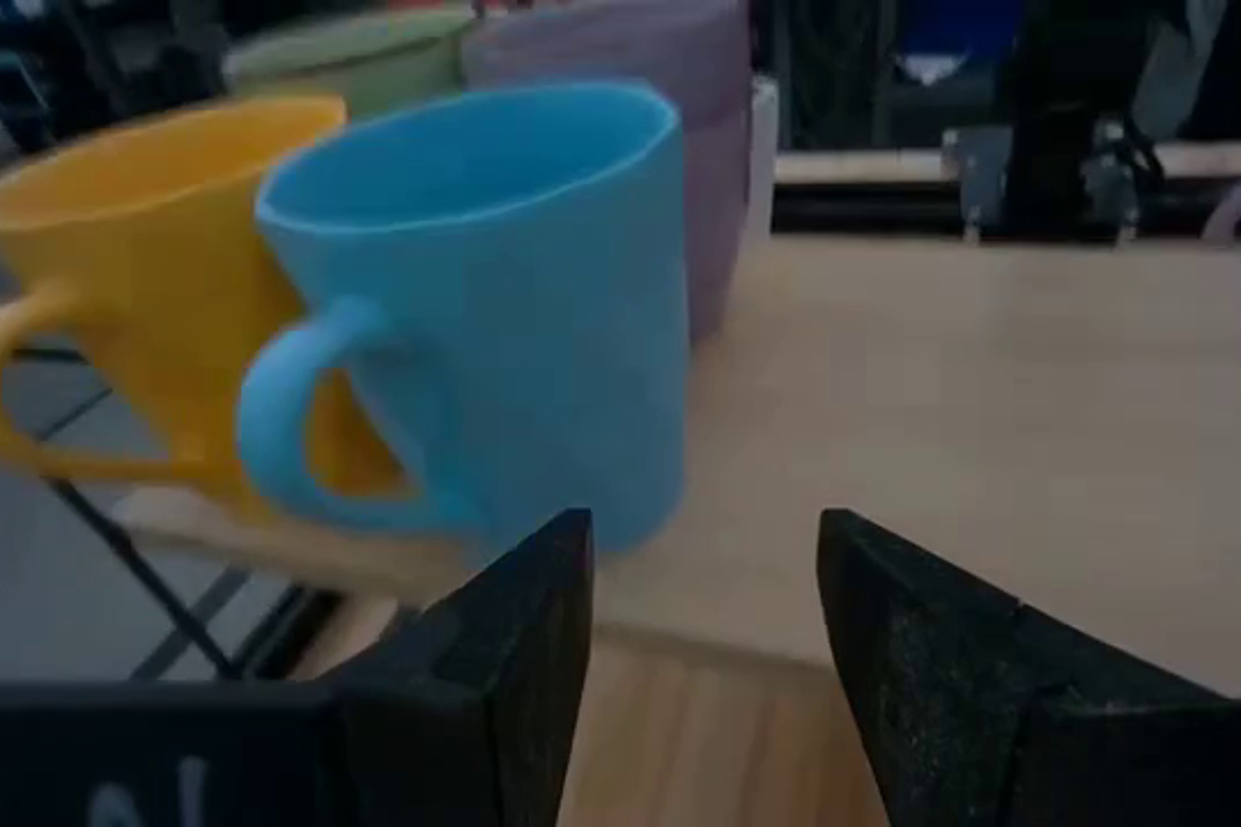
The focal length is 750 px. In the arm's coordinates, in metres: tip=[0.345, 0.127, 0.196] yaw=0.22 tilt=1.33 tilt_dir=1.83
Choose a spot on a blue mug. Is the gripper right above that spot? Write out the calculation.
Blue mug: pixel (495, 299)
Where the gripper would land: (748, 762)
Offset right in the picture ≈ -0.034 m
Offset up in the picture ≈ 0.039 m
Picture right, in the arm's axes = (cos(yaw), sin(yaw)) = (cos(0.22), sin(0.22)) = (0.976, 0.218)
Picture up, in the arm's axes = (-sin(yaw), cos(yaw)) = (-0.218, 0.976)
Move = offset right · picture right + offset up · picture up = -0.034 · (0.976, 0.218) + 0.039 · (-0.218, 0.976) = (-0.042, 0.031) m
Target = tip + move = (0.345, 0.127) + (-0.042, 0.031) = (0.303, 0.158) m
Distance to move = √((-0.042)² + 0.031²) = 0.052 m
Lined up (within 0.02 m)? 0.052 ≥ 0.02, so no
